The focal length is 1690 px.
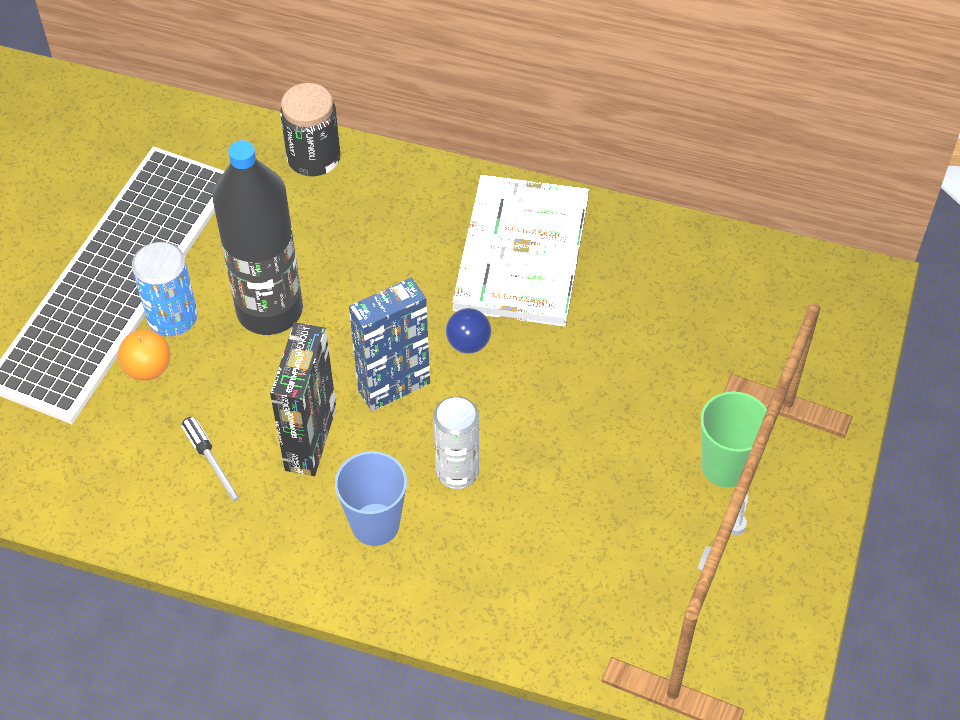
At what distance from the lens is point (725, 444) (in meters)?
2.05

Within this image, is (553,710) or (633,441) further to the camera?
(553,710)

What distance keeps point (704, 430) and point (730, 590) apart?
19.5cm

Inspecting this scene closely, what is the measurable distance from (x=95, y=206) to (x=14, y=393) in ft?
1.05

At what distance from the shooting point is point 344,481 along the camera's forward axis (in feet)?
6.48

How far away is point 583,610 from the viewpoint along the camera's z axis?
6.462 feet

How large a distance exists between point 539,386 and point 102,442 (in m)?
0.55

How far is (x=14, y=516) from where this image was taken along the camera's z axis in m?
2.04

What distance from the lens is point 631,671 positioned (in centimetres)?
191.4

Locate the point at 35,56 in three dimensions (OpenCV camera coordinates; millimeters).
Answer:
(-649, -443, 2467)

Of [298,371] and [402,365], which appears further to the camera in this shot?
[402,365]

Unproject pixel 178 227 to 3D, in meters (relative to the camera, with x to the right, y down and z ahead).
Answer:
(-0.405, -0.178, 2.267)

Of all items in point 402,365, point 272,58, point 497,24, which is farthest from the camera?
point 272,58

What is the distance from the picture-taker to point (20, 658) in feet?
9.08

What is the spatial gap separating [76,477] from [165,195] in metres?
0.44

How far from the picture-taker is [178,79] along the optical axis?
269.5cm

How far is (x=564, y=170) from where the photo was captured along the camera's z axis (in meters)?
2.59
